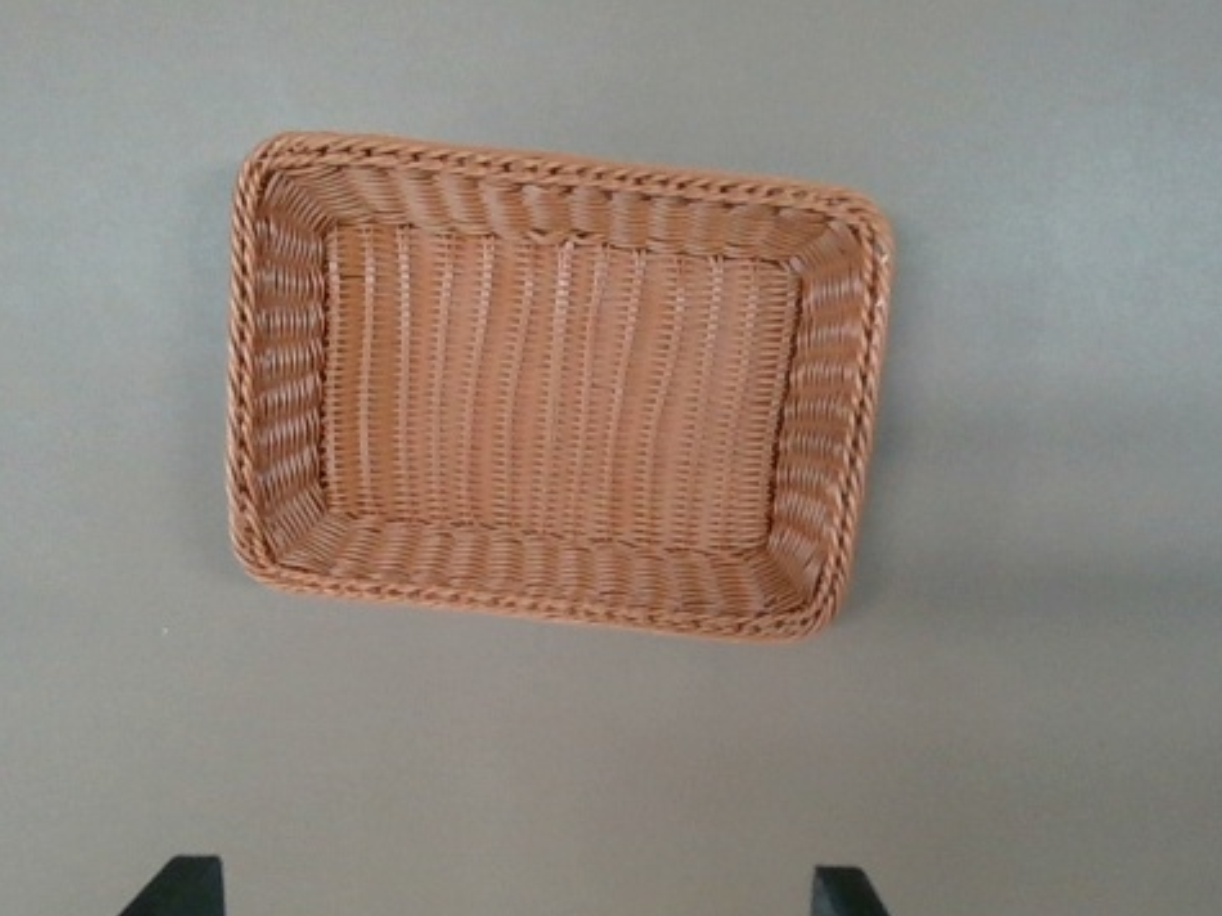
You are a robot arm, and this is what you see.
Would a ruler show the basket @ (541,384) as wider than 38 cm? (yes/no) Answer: no
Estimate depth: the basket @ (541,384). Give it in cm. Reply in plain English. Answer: Seen from the camera, the basket @ (541,384) lies at a depth of 59 cm.
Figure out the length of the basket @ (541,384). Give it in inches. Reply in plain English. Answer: At its longest, the basket @ (541,384) measures roughly 13 in.
